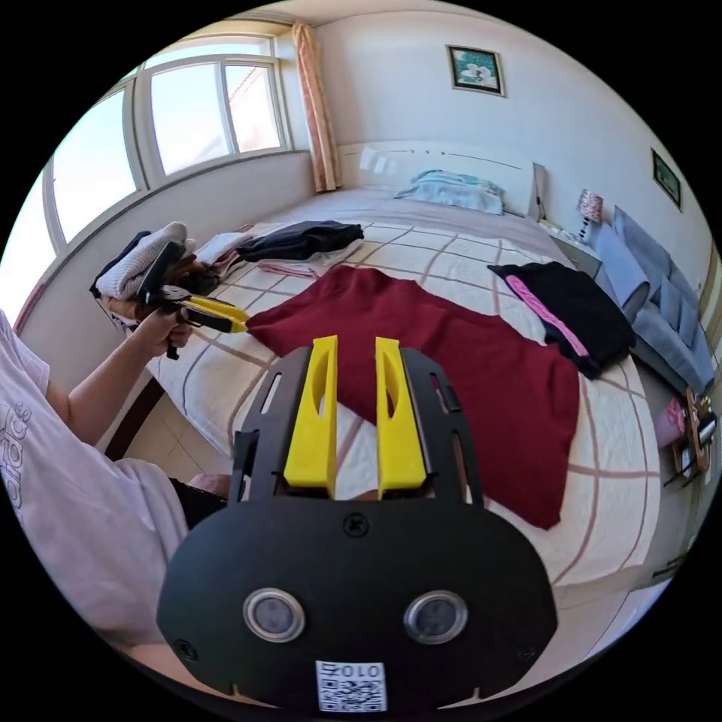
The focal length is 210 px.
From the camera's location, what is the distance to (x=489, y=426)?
0.197 metres

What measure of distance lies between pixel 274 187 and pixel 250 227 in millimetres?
556

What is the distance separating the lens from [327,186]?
1.418m

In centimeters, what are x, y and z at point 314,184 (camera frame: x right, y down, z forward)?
(-40.0, -160.3, 141.9)

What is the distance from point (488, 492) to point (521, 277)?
44.5cm

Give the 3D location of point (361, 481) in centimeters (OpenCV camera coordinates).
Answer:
(0.1, 12.0, 19.9)

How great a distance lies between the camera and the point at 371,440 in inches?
8.69

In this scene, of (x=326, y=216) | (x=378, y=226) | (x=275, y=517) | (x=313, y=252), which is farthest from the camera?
(x=326, y=216)

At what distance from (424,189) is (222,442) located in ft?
5.496

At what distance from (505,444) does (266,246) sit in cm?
60.0

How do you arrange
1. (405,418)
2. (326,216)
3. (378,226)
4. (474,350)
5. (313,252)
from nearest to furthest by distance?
1. (405,418)
2. (474,350)
3. (313,252)
4. (378,226)
5. (326,216)

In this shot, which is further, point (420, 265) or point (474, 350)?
point (420, 265)

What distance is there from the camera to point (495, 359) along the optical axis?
0.256 meters

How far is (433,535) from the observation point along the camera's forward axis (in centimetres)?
4.1

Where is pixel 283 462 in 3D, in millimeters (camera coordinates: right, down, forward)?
(-25, 32, 63)

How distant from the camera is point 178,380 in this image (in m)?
0.320

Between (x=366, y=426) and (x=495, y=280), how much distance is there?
1.489 ft

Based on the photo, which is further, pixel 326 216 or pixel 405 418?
pixel 326 216

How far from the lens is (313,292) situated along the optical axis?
378 mm

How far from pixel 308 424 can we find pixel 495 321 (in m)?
0.353

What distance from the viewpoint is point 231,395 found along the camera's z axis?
0.274m

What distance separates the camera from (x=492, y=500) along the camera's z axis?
0.157 metres

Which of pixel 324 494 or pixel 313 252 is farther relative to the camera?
pixel 313 252
